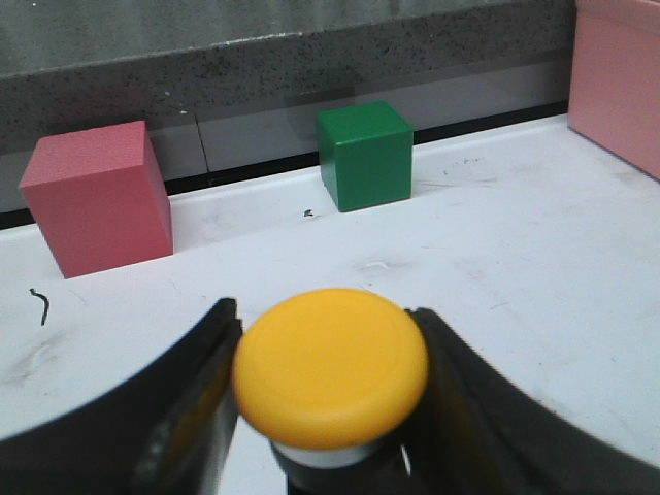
How far away from the viewer does the point at column 230, row 198 sit? Roughly is fine. Spell it out. -> Three hundred forty-one millimetres.
How far away from the viewer does the point at column 5, row 84 sit? Roughly is fine. Spell it out. -> Two hundred eighty-five millimetres.
How far away from the viewer does the point at column 618, row 350 sit? Roughly is fine. Spell it out. -> Two hundred fifteen millimetres.
How far away from the viewer does the point at column 562, row 276 sit? Roughly is fine. Spell it out. -> Two hundred fifty-five millimetres.
